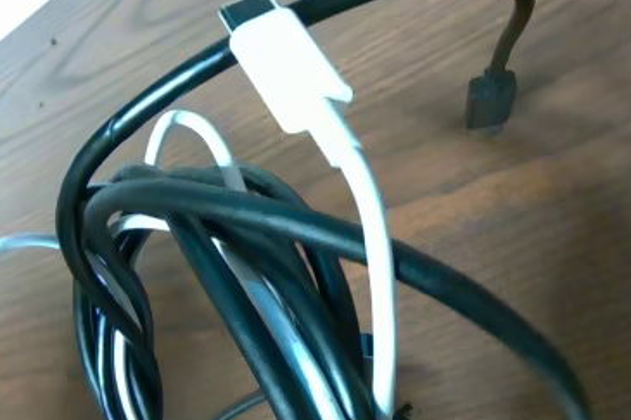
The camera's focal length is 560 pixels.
A gripper closing on the black plug at (491,90) needs an opening of about 1.7 cm.
The distance from the camera to the black plug at (491,90) is 22.0 cm.
